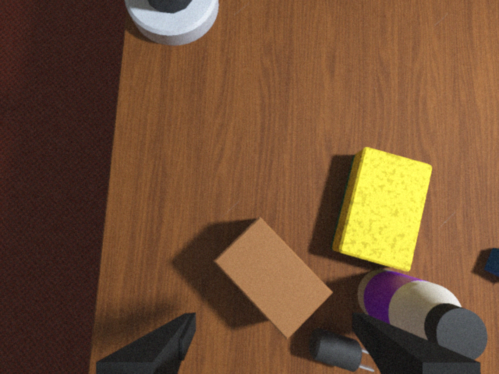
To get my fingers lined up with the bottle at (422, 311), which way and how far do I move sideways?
Approximately 9.8cm right.
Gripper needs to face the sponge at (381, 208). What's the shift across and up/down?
You'd go 9.9cm right and 5.0cm up.
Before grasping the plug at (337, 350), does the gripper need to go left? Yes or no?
No
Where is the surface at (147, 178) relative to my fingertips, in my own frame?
To get to the surface at (147, 178): 11.1cm left, 7.6cm up and 14.2cm forward.
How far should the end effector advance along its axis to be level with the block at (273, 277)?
Approx. 7.9cm.
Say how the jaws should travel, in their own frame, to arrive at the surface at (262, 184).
0.2cm left, 7.1cm up and 14.4cm forward to get there.
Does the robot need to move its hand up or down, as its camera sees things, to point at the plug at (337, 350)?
Down in the wrist-cam view.
